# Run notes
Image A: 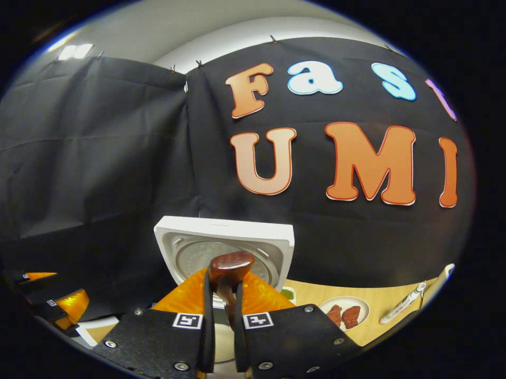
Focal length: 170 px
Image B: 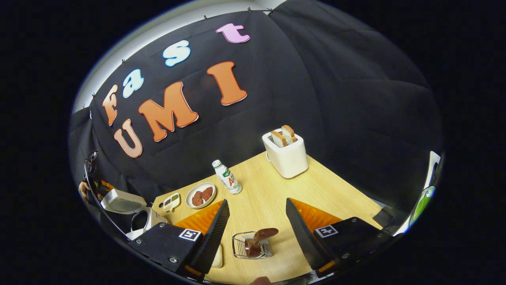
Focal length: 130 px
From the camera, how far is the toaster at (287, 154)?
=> 45 centimetres
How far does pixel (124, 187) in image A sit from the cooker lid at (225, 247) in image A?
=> 77 centimetres
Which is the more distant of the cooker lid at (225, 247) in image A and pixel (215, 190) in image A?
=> pixel (215, 190) in image A
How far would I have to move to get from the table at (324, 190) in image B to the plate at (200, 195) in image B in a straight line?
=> 63 centimetres
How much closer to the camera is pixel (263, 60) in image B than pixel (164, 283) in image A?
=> 13 centimetres
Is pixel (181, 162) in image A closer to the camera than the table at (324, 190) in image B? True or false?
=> false
